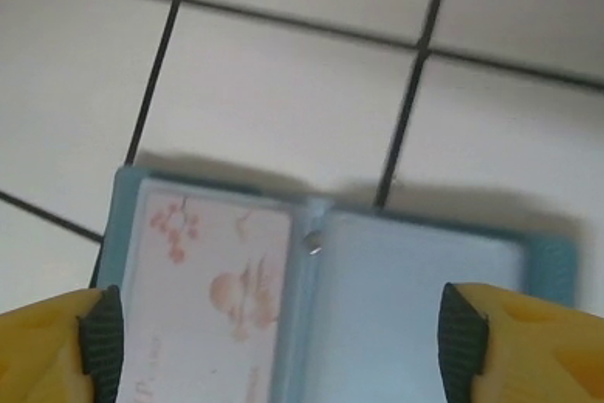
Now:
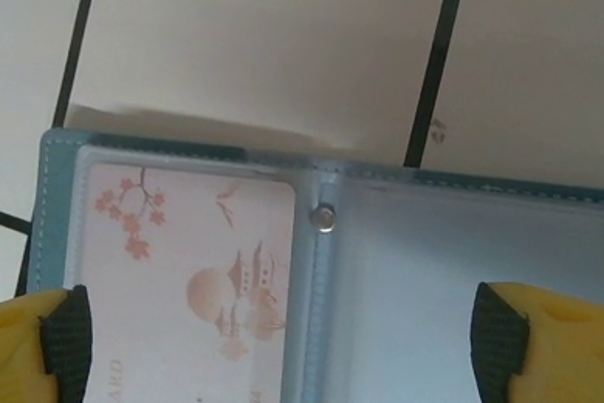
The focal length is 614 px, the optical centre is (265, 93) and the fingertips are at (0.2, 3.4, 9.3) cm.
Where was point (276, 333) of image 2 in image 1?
[271, 324]
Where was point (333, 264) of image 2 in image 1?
[317, 276]
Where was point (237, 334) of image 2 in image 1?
[243, 323]
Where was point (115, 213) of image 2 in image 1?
[163, 228]
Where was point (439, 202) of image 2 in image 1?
[395, 233]
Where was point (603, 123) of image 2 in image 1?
[517, 181]
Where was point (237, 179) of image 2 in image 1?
[251, 208]
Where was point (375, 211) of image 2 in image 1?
[349, 238]
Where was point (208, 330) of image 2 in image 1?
[222, 320]
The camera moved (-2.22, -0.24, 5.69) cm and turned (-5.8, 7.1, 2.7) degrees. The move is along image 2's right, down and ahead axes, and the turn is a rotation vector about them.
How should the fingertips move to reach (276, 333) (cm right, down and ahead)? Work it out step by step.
Match in image 1: (271, 324)
Lens distortion: small
Without the rotation = (271, 324) rotated by (5.8, -7.1, -2.7) degrees = (205, 258)
Shift in y = 258 - 333 = -75 px
Pixels from centre = 258 - 93 = 165 px
Depth = (focal length · move down - pixels from centre · move ahead) / shift = (614 · (-0.24) - 165 · 5.69) / (-75) = (-147.36 - 938.85) / (-75) = -1086.21 / (-75) = 14.5 cm
Right of the camera = (x - centre x) · depth / focal length = (276 - 265) · 14.5 / 614 = 0.3 cm
Down from the camera = (y - centre y) · depth / focal length = (333 - 93) · 14.5 / 614 = 5.7 cm
From the fingertips = (right, down, depth) - fingertips = (0.3, 5.7, 14.5) - (0.2, 3.4, 9.3) = (0.1, 2.3, 5.2) cm
Between the fingers? no
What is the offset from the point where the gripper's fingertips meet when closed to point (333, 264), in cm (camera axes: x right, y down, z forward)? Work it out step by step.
Match in image 1: (317, 276)
Lens distortion: small
Without the rotation = (317, 276) rotated by (5.8, -7.1, -2.7) degrees = (247, 209)
Shift in x = 247 - 333 = -86 px
Pixels from centre = 247 - 265 = -18 px
Depth = (focal length · move right - pixels from centre · move ahead) / shift = (614 · (-2.22) - (-18) · 5.69) / (-86) = (-1363.08 - (-102.42)) / (-86) = -1260.66 / (-86) = 14.7 cm
Right of the camera = (x - centre x) · depth / focal length = (333 - 265) · 14.7 / 614 = 1.6 cm
Down from the camera = (y - centre y) · depth / focal length = (264 - 93) · 14.7 / 614 = 4.1 cm
From the fingertips = (right, down, depth) - fingertips = (1.6, 4.1, 14.7) - (0.2, 3.4, 9.3) = (1.4, 0.7, 5.4) cm
Between the fingers? no
